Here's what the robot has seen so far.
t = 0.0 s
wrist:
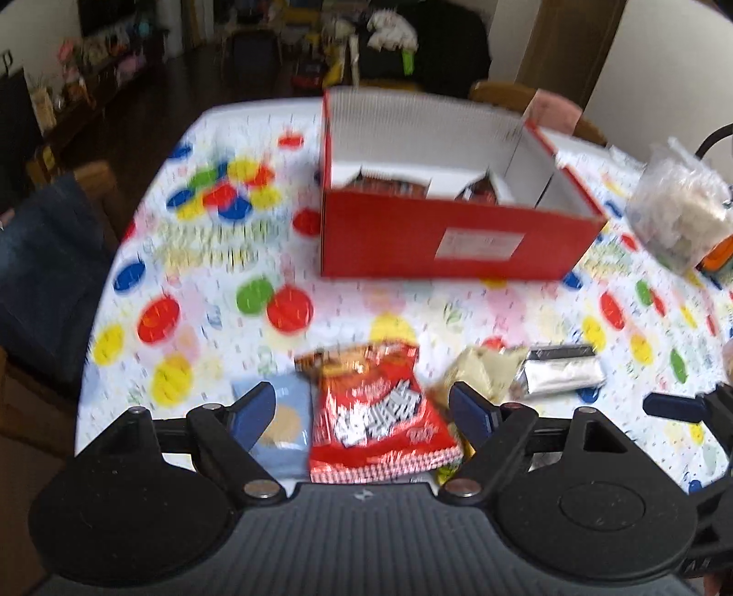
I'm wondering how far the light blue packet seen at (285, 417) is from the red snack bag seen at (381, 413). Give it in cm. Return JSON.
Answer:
{"estimate_cm": 6.9}
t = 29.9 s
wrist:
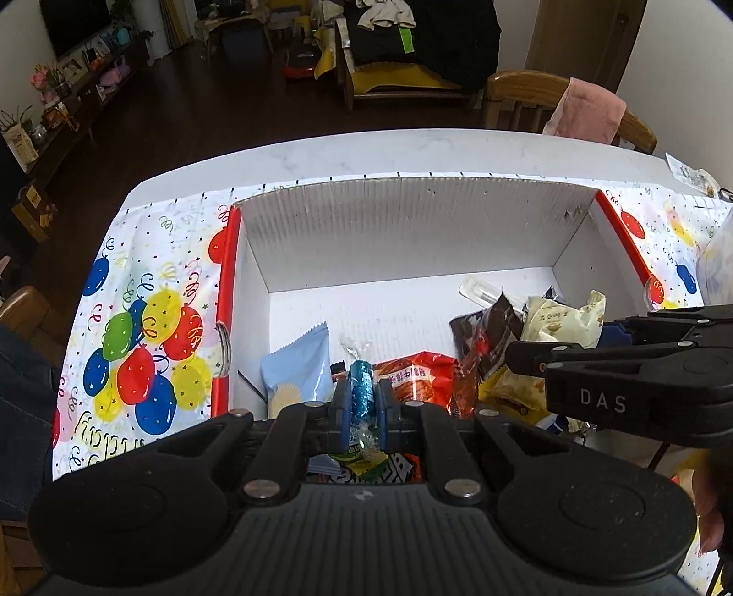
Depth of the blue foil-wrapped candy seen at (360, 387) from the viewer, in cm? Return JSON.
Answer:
{"estimate_cm": 13.9}
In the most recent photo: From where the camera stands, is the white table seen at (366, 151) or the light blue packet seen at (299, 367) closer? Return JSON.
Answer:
{"estimate": "light blue packet"}
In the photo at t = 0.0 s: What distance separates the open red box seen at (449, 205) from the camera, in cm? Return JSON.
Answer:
{"estimate_cm": 25.1}
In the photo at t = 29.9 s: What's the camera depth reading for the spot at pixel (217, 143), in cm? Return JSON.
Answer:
{"estimate_cm": 162.4}
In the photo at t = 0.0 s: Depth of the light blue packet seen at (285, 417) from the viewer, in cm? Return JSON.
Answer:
{"estimate_cm": 23.2}
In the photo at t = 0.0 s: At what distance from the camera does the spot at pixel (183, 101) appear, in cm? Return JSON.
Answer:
{"estimate_cm": 208.2}
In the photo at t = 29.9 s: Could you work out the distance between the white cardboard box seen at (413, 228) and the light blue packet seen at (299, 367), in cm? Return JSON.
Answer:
{"estimate_cm": 13.0}
